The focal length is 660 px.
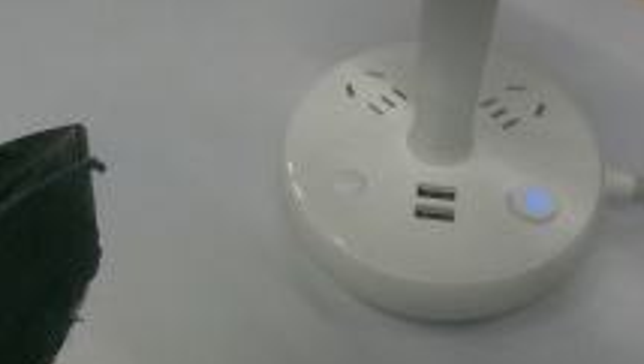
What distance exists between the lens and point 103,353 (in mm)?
225

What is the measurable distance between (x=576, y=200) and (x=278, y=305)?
10.8 centimetres

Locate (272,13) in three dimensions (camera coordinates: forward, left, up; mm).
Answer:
(328, 25, 86)

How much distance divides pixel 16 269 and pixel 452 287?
0.504 ft

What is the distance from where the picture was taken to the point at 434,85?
20.4cm

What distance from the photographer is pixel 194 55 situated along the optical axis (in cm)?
31.1

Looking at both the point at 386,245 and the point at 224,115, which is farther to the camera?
the point at 224,115

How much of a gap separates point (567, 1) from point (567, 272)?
0.174 metres

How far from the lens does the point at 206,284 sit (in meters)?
0.238

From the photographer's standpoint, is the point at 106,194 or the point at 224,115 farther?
the point at 224,115

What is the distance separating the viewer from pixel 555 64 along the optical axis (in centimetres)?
30.0

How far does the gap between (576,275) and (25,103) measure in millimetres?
241

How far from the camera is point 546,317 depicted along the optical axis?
226 mm

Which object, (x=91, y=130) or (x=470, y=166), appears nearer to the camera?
(x=470, y=166)

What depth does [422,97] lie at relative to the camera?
0.696 feet

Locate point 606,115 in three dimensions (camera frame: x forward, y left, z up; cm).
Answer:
(28.0, -12.5, 2.9)

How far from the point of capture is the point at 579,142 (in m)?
0.234
